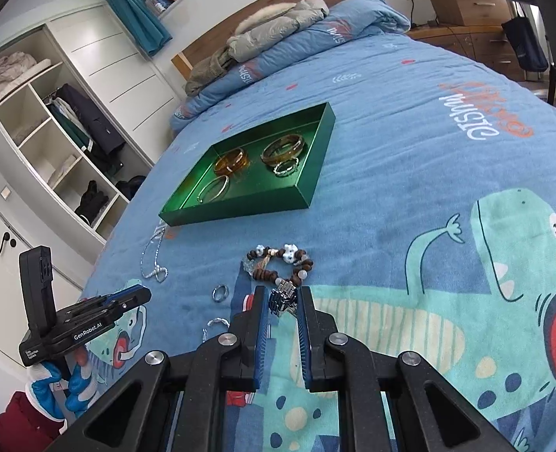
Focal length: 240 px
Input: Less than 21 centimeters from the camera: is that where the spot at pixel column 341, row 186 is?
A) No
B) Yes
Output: A
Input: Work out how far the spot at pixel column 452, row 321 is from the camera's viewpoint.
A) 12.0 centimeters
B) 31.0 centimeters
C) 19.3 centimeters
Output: A
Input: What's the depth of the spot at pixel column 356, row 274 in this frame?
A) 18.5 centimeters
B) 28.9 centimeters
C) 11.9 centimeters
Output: A
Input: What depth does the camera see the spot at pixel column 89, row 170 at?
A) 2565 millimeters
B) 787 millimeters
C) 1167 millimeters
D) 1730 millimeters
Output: C
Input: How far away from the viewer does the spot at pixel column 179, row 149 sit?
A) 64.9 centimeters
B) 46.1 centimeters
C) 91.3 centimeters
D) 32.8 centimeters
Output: C
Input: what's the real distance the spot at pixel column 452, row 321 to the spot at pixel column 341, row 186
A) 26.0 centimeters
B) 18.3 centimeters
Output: B
